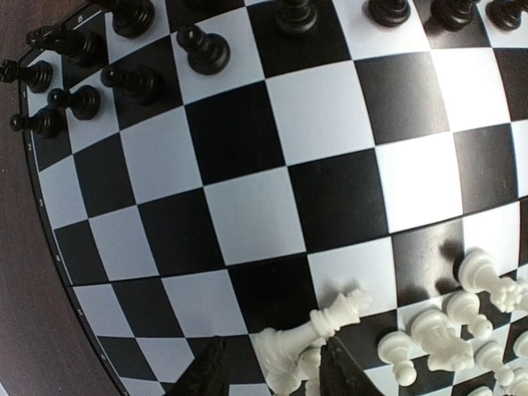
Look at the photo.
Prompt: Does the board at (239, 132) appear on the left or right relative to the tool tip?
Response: left

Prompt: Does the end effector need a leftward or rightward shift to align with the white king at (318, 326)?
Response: right

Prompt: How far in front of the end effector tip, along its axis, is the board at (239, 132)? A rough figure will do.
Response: 0.03 metres

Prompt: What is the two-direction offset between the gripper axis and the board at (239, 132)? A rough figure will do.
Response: left by 0.01 metres and up by 0.07 metres

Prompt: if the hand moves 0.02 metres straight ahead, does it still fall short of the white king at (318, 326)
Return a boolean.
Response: false

